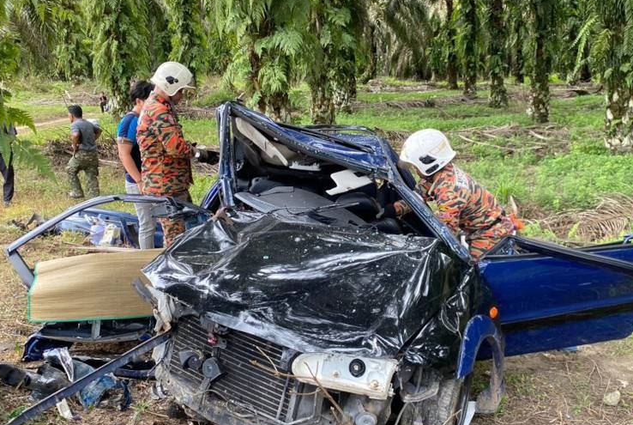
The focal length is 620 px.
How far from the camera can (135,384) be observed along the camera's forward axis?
4.33 m

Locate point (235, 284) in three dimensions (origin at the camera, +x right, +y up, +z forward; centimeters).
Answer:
(-43, -38, 330)

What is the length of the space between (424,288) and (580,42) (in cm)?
926

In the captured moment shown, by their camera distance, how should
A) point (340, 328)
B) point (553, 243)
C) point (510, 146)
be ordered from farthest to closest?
point (510, 146) > point (553, 243) > point (340, 328)

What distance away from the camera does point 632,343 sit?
4974mm

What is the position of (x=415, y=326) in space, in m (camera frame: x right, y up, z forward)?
(0.50, -0.57, 3.09)

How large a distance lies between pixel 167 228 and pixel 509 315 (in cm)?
307

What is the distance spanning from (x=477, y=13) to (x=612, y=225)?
573 inches

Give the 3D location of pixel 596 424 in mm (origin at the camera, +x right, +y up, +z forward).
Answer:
(1815, -1373, 3945)

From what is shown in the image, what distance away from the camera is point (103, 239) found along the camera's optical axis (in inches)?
274

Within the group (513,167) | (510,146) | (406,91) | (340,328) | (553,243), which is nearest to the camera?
(340,328)

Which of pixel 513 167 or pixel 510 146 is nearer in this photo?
pixel 513 167

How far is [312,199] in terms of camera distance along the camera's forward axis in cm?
470

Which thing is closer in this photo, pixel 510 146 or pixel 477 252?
pixel 477 252

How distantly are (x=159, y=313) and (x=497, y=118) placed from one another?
1371cm

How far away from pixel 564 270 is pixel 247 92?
17.9 ft

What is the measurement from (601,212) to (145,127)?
18.7 ft

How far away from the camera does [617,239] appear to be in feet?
22.8

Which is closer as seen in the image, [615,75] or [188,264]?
[188,264]

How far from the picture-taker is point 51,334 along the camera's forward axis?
14.7 ft

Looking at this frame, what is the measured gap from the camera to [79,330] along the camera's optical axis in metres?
4.54

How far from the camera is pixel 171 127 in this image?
17.8 feet

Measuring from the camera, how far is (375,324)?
10.1 feet
